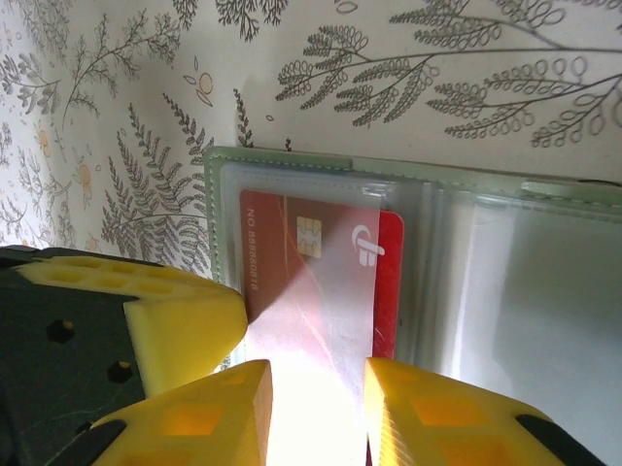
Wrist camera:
Is the card holder at (510, 290) left or right of the gripper, and by how much? A rough figure will do. Say it as you would aloud.

Four centimetres to the right.

